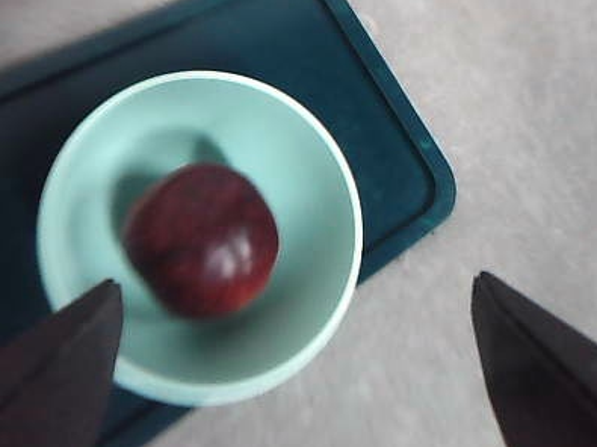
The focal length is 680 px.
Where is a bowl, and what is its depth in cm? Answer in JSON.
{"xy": [319, 160], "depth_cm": 29.3}
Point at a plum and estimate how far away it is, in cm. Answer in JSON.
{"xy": [201, 240], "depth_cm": 25.9}
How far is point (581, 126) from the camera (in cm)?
41.5
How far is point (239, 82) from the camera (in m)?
0.28
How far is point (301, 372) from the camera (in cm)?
31.3
